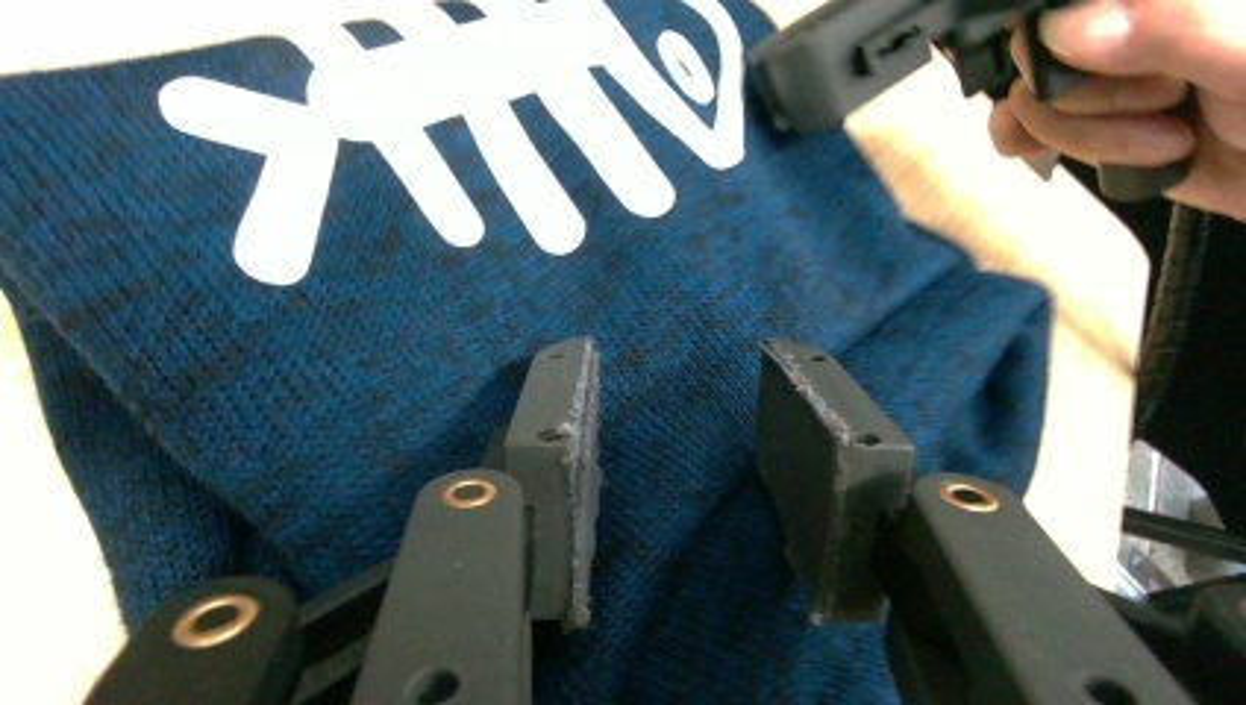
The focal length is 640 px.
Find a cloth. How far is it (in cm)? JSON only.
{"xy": [336, 210], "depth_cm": 9.2}
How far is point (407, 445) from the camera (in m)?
0.088
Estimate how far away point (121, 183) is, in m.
0.078
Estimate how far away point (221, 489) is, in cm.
7.7
